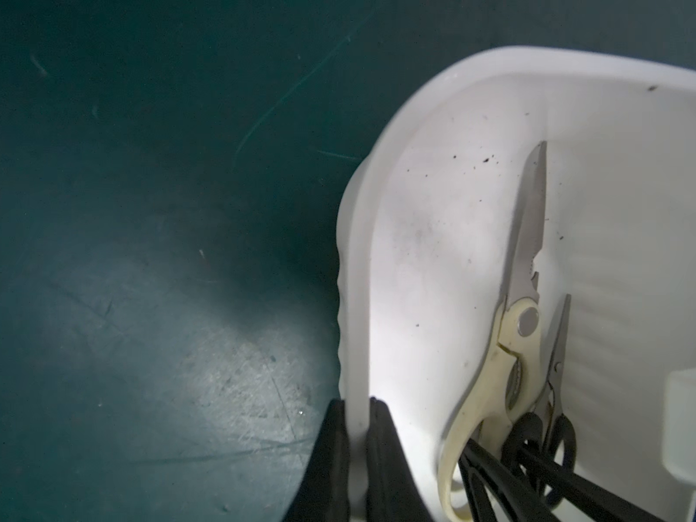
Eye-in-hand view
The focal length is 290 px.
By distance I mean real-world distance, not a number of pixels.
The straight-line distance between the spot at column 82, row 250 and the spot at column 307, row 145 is 9 cm.
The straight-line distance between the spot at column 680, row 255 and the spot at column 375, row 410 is 15 cm.
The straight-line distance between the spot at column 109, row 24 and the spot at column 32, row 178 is 5 cm.
